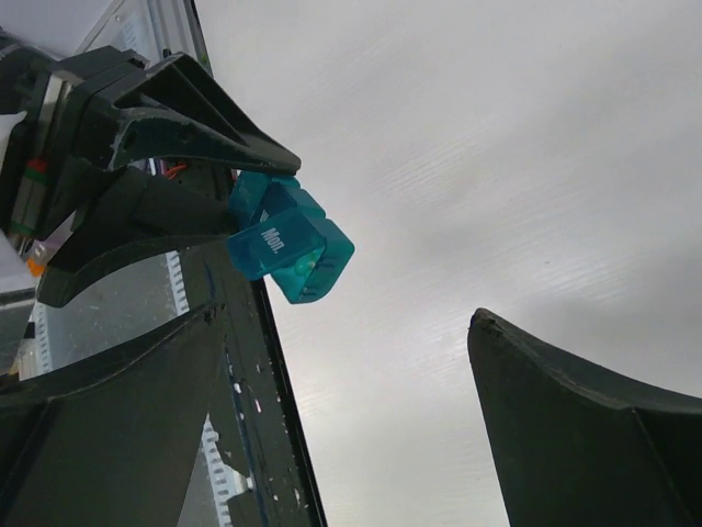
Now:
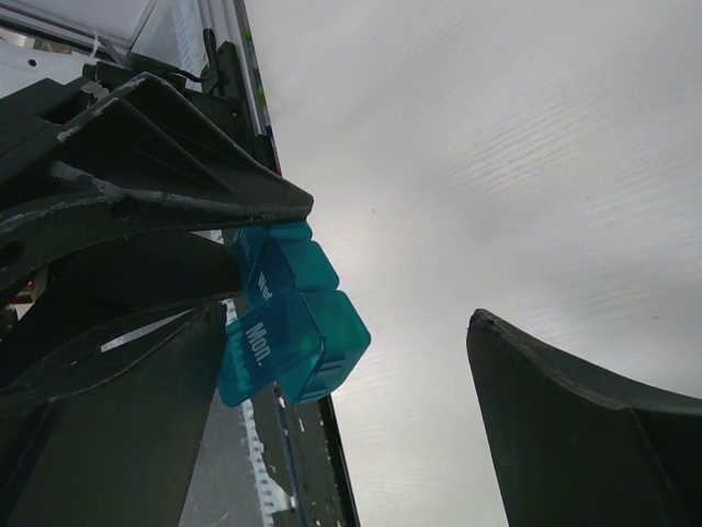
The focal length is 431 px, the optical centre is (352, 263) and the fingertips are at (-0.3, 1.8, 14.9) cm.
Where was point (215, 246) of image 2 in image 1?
[214, 203]
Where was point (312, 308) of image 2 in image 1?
[311, 221]
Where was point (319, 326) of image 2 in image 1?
[319, 231]
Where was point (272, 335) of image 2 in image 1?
[284, 235]
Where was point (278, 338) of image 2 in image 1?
[289, 237]
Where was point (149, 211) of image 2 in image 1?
[199, 140]
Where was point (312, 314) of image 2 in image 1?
[312, 224]
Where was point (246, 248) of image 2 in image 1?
[247, 197]
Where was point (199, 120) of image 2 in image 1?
[220, 91]
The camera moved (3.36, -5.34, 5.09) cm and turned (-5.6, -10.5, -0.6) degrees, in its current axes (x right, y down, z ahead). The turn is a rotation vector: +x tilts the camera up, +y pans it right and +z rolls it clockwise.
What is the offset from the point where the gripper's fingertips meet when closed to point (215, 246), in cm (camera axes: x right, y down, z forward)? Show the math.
In image 1: (214, 203)
Lens distortion: small
Corrected for the turn = (214, 203) rotated by (5.6, 10.5, 0.6) degrees = (296, 162)
Parallax in y = 162 − 246 = -84 px
Pixels from centre = 162 − 263 = -101 px
Depth = (focal length × move down − pixels from centre × move ahead) ÷ parallax = (431 × (-5.34) − (-101) × 5.09) ÷ (-84) = (-2301.54 − (-514.09)) ÷ (-84) = -1787.45 ÷ (-84) = 21.3 cm
Right of the camera = (x − centre x) × depth ÷ focal length = (215 − 352) × 21.3 ÷ 431 = -6.8 cm
Down from the camera = (y − centre y) × depth ÷ focal length = (246 − 263) × 21.3 ÷ 431 = -0.8 cm
From the fingertips = (right, down, depth) − fingertips = (-6.8, -0.8, 21.3) − (-0.3, 1.8, 14.9) = (-6.5, -2.6, 6.4) cm
Between the fingers? no
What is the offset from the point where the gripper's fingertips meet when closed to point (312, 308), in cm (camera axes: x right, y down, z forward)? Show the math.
In image 1: (311, 221)
Lens distortion: small
Corrected for the turn = (311, 221) rotated by (5.6, 10.5, 0.6) degrees = (391, 178)
Parallax in y = 178 − 308 = -130 px
Pixels from centre = 178 − 263 = -85 px
Depth = (focal length × move down − pixels from centre × move ahead) ÷ parallax = (431 × (-5.34) − (-85) × 5.09) ÷ (-130) = (-2301.54 − (-432.65)) ÷ (-130) = -1868.89 ÷ (-130) = 14.4 cm
Right of the camera = (x − centre x) × depth ÷ focal length = (312 − 352) × 14.4 ÷ 431 = -1.3 cm
Down from the camera = (y − centre y) × depth ÷ focal length = (308 − 263) × 14.4 ÷ 431 = 1.5 cm
From the fingertips = (right, down, depth) − fingertips = (-1.3, 1.5, 14.4) − (-0.3, 1.8, 14.9) = (-1.0, -0.3, -0.5) cm
Between the fingers? yes
